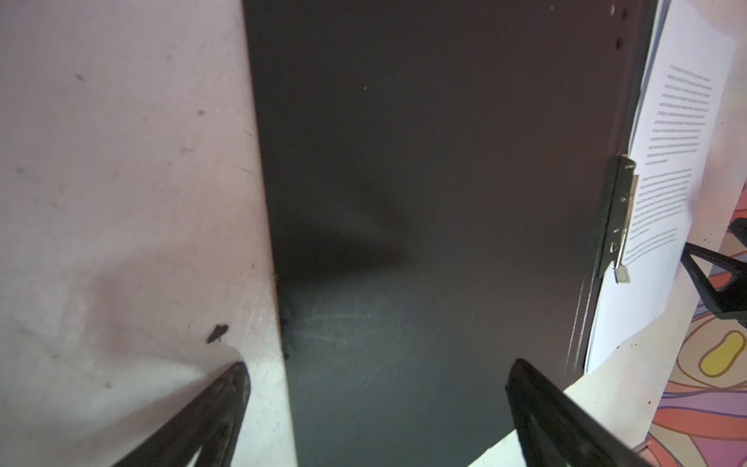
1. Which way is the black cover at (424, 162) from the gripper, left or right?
Right, that's it.
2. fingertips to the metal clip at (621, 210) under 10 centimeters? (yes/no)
no
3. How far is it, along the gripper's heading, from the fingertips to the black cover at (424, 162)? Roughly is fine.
I'd say 2 inches.
